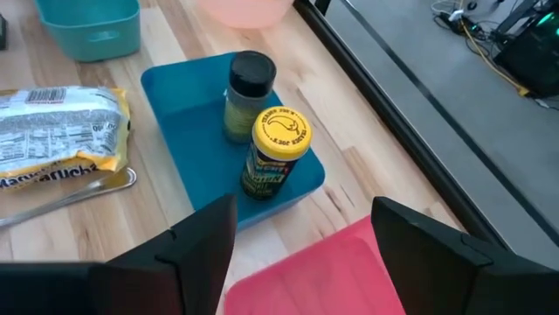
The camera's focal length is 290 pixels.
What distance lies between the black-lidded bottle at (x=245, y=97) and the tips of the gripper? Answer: About 190 millimetres.
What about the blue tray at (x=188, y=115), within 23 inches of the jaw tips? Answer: yes
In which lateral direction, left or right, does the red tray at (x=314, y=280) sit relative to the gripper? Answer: Looks like right.
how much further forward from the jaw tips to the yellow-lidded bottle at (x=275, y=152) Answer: The yellow-lidded bottle at (x=275, y=152) is 119 millimetres ahead.
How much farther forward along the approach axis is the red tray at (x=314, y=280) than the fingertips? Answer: About 133 millimetres.
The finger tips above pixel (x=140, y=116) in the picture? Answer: No.
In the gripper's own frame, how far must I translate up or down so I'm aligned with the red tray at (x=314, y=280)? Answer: It's 163 millimetres down.
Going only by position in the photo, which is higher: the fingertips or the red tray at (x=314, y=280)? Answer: In the photo, the fingertips appear higher than the red tray at (x=314, y=280).
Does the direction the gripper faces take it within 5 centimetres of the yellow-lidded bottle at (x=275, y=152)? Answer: yes
